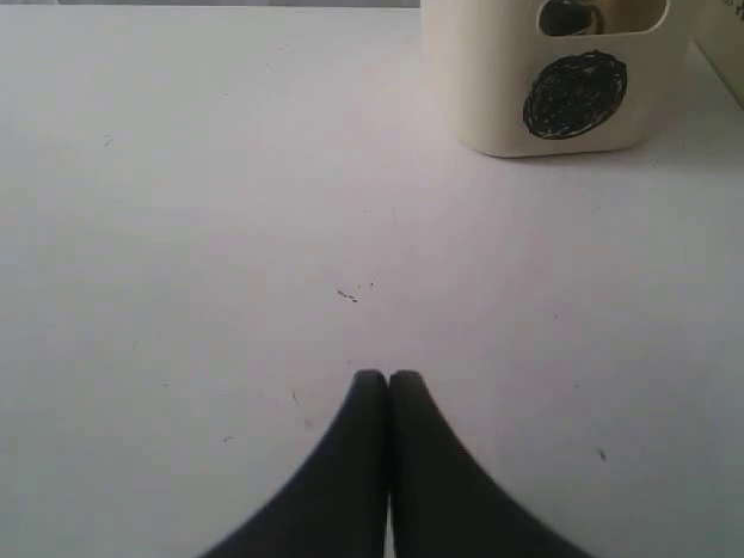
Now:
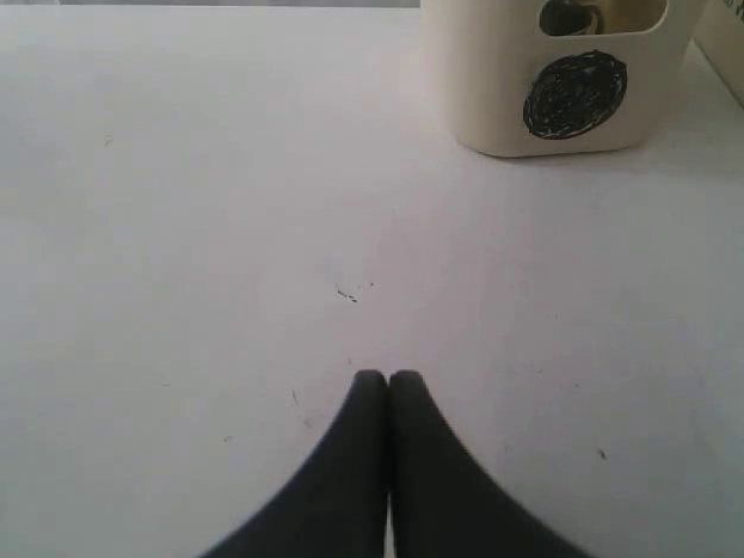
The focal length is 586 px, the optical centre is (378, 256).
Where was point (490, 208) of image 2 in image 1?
[490, 208]
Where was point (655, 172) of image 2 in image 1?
[655, 172]
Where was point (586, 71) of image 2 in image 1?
[587, 71]
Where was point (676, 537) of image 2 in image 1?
[674, 537]
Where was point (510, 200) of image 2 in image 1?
[510, 200]
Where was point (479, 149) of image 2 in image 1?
[480, 150]
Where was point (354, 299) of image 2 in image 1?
[354, 299]
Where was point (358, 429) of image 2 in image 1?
on the gripper
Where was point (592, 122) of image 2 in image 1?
[593, 122]
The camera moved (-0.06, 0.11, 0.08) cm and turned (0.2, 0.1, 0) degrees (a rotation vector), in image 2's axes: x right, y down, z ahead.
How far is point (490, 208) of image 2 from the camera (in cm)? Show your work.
Same point in image 1: (490, 208)
Lens distortion: small
Corrected for the turn = (490, 208) rotated by (-0.2, -0.1, 0) degrees = (489, 210)
Parallax in y = 210 - 208 = 2 px, too small to triangulate
Depth by eye: about 37.1 cm
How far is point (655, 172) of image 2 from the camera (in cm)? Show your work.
Same point in image 1: (655, 172)
Lens distortion: small
Corrected for the turn = (655, 172) rotated by (-0.2, -0.1, 0) degrees = (654, 174)
Parallax in y = 174 - 172 = 2 px, too small to triangulate
Depth by eye: about 39.8 cm
